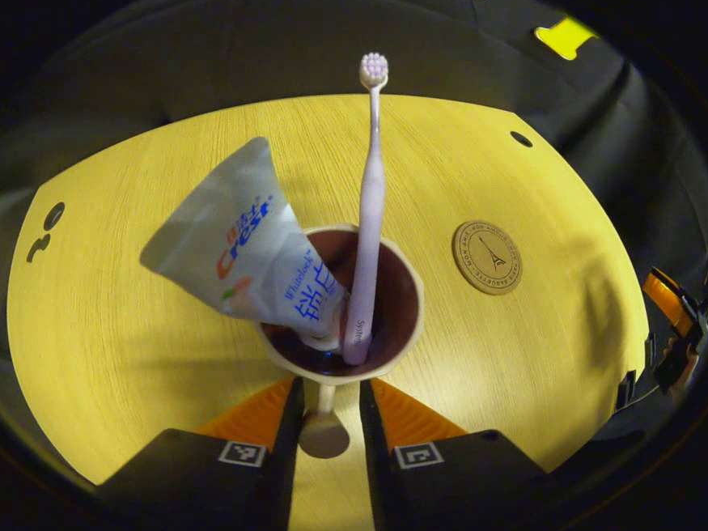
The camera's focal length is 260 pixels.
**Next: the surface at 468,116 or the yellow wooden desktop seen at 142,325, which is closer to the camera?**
yellow wooden desktop seen at 142,325

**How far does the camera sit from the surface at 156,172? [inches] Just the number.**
9.1

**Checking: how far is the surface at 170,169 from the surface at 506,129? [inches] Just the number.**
23.5

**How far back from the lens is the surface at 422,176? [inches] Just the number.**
11.2

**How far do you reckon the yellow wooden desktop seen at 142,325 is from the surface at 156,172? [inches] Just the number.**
8.4

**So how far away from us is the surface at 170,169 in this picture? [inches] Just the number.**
9.3

